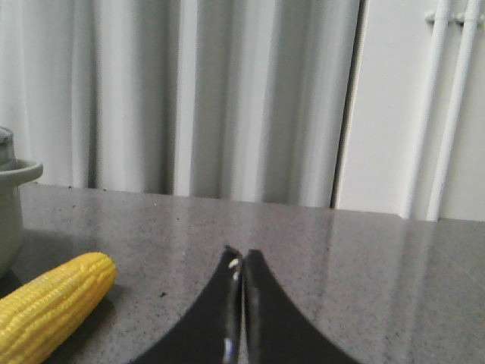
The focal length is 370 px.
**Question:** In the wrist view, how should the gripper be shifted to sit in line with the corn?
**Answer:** 5.3 in to the left and 4.1 in down should do it.

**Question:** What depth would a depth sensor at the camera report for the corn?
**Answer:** The depth is 10.0 in.

